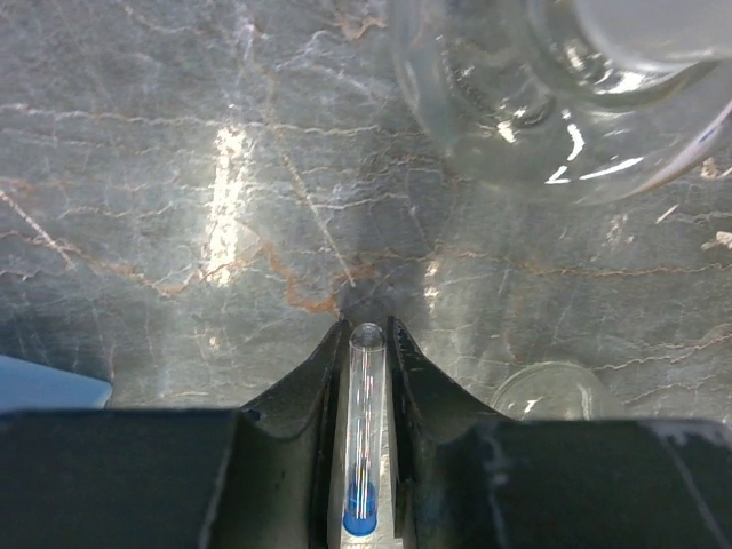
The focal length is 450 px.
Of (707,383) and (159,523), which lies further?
(707,383)

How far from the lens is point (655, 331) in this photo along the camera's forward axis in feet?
0.51

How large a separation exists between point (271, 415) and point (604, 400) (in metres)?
0.14

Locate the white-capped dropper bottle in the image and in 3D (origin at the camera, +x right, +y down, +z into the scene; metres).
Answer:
[549,103], at (0.051, -0.050, 0.129)

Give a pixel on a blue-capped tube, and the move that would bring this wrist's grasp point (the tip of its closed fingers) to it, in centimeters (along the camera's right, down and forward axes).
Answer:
[364, 435], offset (-0.1, 3.9, 1.3)

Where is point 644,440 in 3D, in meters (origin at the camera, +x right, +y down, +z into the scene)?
(0.020, 0.012, 0.033)

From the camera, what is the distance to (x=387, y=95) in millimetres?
127

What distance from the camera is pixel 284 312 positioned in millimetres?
149

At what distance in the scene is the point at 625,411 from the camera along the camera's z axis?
6.56 inches

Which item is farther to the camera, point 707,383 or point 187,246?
point 707,383

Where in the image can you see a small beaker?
(547, 391)

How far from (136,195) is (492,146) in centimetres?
10.8

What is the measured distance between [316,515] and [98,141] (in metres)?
0.12

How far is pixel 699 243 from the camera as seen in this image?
0.476 feet

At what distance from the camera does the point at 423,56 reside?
0.12 m

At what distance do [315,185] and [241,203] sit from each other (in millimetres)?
23

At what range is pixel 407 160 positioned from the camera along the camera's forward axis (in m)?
0.13

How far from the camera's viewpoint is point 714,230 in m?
0.14

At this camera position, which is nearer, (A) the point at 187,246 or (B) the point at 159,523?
(B) the point at 159,523

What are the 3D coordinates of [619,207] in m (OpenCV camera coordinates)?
(0.078, -0.022, 0.140)
